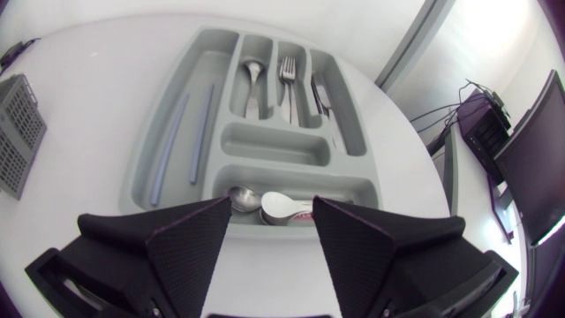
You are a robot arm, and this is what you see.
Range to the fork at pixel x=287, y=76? The depth is 36.2 centimeters.
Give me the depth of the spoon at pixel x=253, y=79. It's roughly 33.2 centimeters from the lens.
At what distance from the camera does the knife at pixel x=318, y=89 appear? Maybe 37.7 centimeters.
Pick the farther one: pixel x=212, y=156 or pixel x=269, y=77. It's pixel x=269, y=77.
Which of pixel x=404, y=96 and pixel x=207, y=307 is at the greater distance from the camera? Pixel x=404, y=96 lies farther out.
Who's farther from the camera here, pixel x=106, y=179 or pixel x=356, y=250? Pixel x=106, y=179 is farther.
